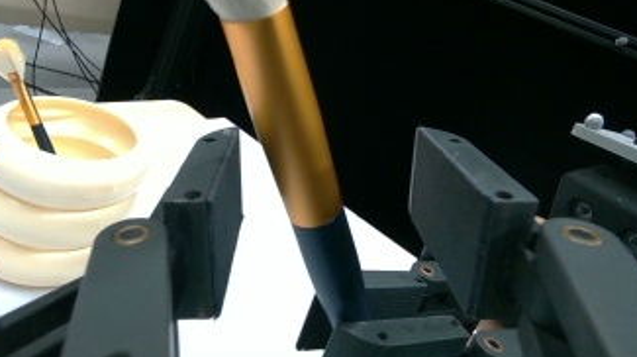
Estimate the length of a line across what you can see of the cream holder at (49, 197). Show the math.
Actual size ≈ 12.6 cm
Edges: (24, 283), (76, 100)
Size in pixels = √((76 - 24)² + (283 - 100)²) = 190 px
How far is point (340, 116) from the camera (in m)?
1.173
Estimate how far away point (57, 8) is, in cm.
155.3
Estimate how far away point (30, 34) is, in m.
2.148
